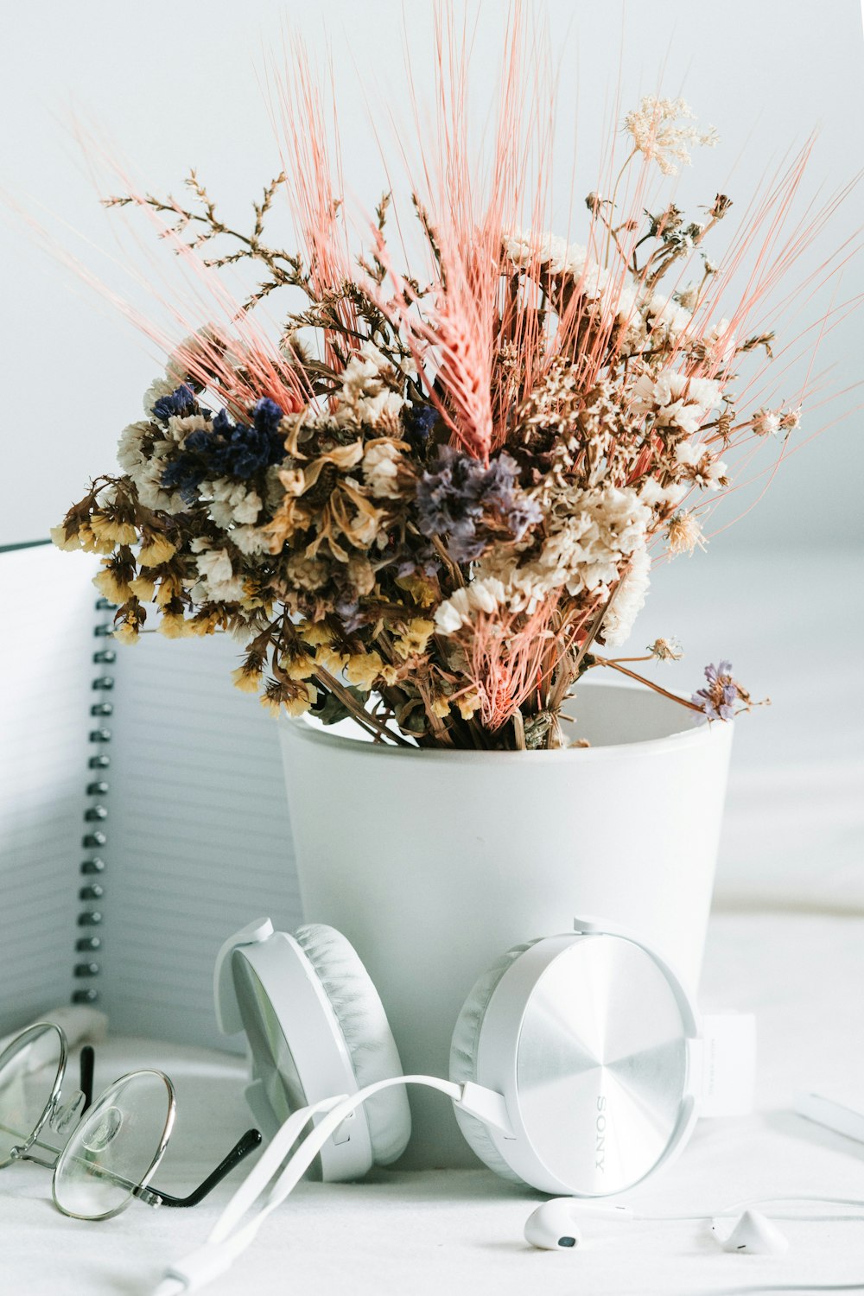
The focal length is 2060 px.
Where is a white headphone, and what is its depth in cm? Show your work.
Pixel: (514, 1067)
Edges: (219, 1024), (752, 1083)
Size in the image = √((752 − 219)² + (1083 − 1024)²) = 536 px
Actual size ≈ 15.8 cm
Distance = focal length × actual size ÷ size in the image = 2060 × 15.8 ÷ 536 = 60.7 cm
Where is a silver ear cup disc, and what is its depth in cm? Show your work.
Pixel: (602, 1065)
Edges: (597, 1195), (605, 936)
Size in the image = √((605 − 597)² + (1195 − 936)²) = 259 px
Actual size ≈ 7.6 cm
Distance = focal length × actual size ÷ size in the image = 2060 × 7.6 ÷ 259 = 60.4 cm
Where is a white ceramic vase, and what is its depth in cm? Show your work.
Pixel: (501, 858)
Edges: (311, 920), (727, 769)
Size in the image = √((727 − 311)² + (920 − 769)²) = 443 px
Actual size ≈ 13.4 cm
Distance = focal length × actual size ÷ size in the image = 2060 × 13.4 ÷ 443 = 62.3 cm
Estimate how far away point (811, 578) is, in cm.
89.6
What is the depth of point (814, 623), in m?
0.89
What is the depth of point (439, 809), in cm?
61.1
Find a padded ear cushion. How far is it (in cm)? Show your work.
Pixel: (362, 1034)
Edges: (320, 923), (401, 1153)
Size in the image = √((401 − 320)² + (1153 − 923)²) = 244 px
Actual size ≈ 7.3 cm
Distance = focal length × actual size ÷ size in the image = 2060 × 7.3 ÷ 244 = 61.6 cm
